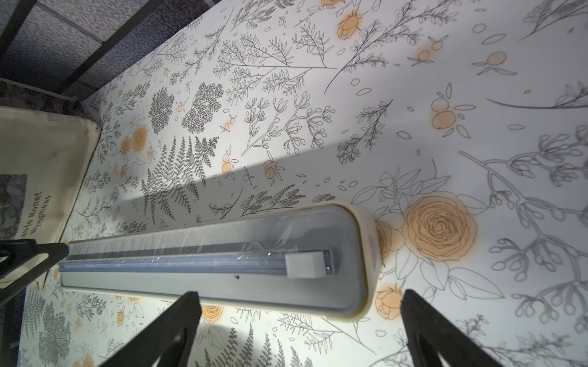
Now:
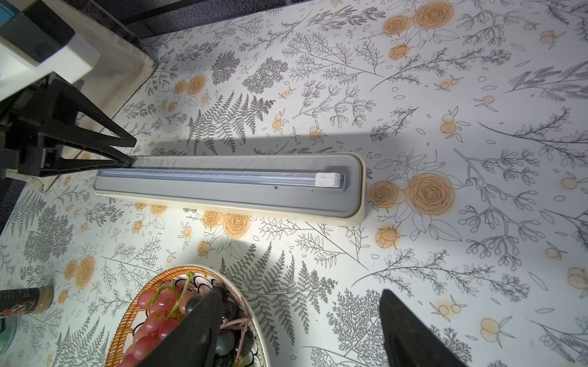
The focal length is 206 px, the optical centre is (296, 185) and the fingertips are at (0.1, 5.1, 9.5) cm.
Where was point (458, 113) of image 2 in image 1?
[453, 93]
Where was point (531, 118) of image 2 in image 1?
[578, 70]
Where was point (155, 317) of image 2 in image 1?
out of view
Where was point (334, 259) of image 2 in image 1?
[329, 342]
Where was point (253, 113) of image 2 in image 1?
[200, 159]
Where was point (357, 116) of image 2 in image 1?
[315, 133]
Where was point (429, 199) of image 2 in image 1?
[438, 238]
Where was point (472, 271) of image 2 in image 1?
[532, 347]
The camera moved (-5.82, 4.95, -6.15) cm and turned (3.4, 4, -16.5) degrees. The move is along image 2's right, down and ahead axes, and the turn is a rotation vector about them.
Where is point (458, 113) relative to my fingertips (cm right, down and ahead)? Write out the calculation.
Match in image 1: (453, 93)
Lens distortion: small
Without the rotation = (453, 93) rotated by (-3.4, -4, 16.5) degrees = (445, 154)
Parallax in y = 154 - 113 = 41 px
Pixels from centre = 154 - 185 = -31 px
Depth = (focal length * move down - pixels from centre * move ahead) / parallax = (206 * 4.95 - (-31) * (-6.15)) / 41 = (1019.7 - 190.65) / 41 = 829.05 / 41 = 20.2 cm
Right of the camera: about 15.9 cm
Down from the camera: about -6.6 cm
Offset = (right, down, depth) - fingertips = (15.9, -6.6, 20.2) - (0.1, 5.1, 9.5) = (15.8, -11.7, 10.7) cm
Would closing now pinch that exact spot? no
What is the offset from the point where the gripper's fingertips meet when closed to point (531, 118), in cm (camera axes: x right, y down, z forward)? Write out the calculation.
Match in image 1: (578, 70)
Lens distortion: small
Without the rotation = (578, 70) rotated by (-3.4, -4, 16.5) degrees = (552, 168)
Parallax in y = 168 - 118 = 50 px
Pixels from centre = 168 - 185 = -17 px
Depth = (focal length * move down - pixels from centre * move ahead) / parallax = (206 * 4.95 - (-17) * (-6.15)) / 50 = (1019.7 - 104.55) / 50 = 915.15 / 50 = 18.3 cm
Right of the camera: about 21.0 cm
Down from the camera: about -5.6 cm
Offset = (right, down, depth) - fingertips = (21.0, -5.6, 18.3) - (0.1, 5.1, 9.5) = (20.9, -10.7, 8.8) cm
Would closing now pinch that exact spot? no
